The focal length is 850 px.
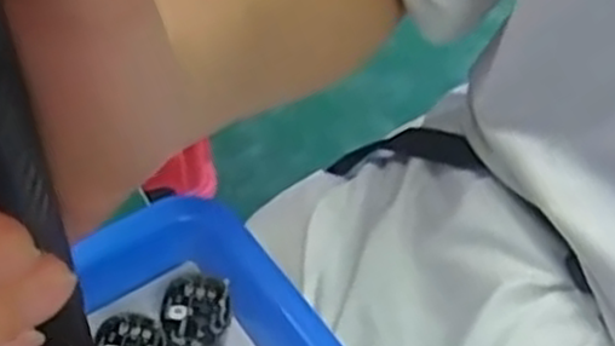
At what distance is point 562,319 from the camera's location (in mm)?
368

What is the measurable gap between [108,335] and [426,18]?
0.602 ft

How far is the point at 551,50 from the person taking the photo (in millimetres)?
314

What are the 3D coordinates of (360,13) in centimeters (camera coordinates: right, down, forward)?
(2.0, -6.3, 34.5)

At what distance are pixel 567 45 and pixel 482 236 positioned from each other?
0.368ft

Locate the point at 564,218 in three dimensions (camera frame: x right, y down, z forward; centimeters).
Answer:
(9.5, 1.7, 33.7)

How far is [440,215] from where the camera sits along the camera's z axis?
41.5 cm

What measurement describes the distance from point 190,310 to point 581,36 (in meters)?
0.161

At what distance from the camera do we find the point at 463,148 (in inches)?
17.75

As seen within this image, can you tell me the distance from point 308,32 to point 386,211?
0.154m

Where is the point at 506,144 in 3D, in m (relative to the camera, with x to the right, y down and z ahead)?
(0.078, -0.011, 0.355)

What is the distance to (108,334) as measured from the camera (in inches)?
11.05

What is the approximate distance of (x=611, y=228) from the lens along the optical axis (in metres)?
0.323

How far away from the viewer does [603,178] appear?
32.1 centimetres

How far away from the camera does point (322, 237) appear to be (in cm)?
45.1

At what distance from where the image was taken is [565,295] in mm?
372
